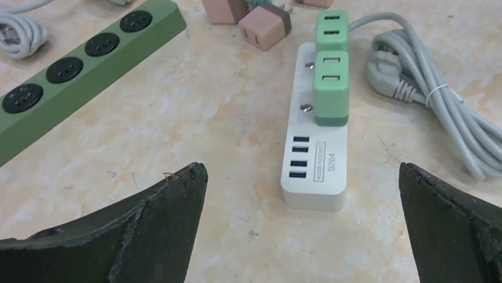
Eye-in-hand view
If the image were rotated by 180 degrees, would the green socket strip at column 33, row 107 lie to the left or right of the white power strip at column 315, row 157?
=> right
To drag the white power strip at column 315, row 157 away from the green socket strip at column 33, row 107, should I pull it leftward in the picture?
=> no
